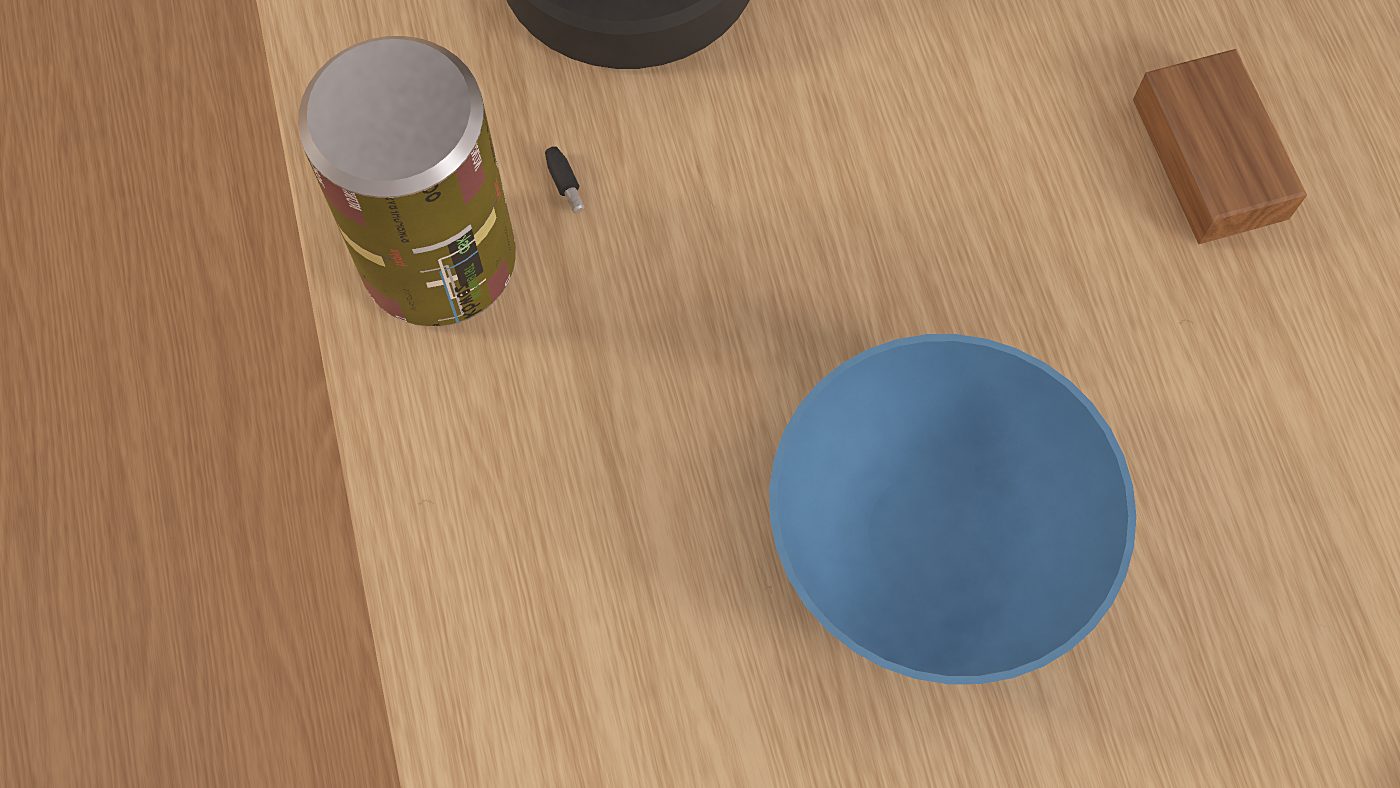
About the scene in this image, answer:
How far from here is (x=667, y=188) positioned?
707mm

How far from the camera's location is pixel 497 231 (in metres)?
0.644

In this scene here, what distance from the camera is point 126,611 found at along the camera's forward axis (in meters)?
1.579

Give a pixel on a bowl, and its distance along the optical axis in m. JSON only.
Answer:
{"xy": [952, 509], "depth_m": 0.651}

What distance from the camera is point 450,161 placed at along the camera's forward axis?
1.886 ft

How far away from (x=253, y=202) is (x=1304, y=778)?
1369 millimetres

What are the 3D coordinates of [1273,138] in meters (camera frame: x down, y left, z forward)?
(-0.107, -0.241, 0.688)

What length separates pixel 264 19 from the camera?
0.737 meters

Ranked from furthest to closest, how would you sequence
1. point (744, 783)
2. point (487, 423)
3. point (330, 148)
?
point (487, 423)
point (744, 783)
point (330, 148)

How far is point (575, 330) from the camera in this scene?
68.3 centimetres

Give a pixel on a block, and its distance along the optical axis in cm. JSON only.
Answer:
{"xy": [1218, 146], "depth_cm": 68.7}

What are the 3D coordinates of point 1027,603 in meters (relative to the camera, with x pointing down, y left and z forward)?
(0.081, -0.126, 0.630)

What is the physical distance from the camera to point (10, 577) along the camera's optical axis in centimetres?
159.1

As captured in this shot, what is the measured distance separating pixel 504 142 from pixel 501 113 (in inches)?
0.58

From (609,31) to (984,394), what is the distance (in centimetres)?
22.2

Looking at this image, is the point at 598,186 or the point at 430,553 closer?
the point at 430,553

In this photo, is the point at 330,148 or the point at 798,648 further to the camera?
the point at 798,648

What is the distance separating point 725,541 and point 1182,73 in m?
0.281

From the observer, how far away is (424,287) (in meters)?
0.643
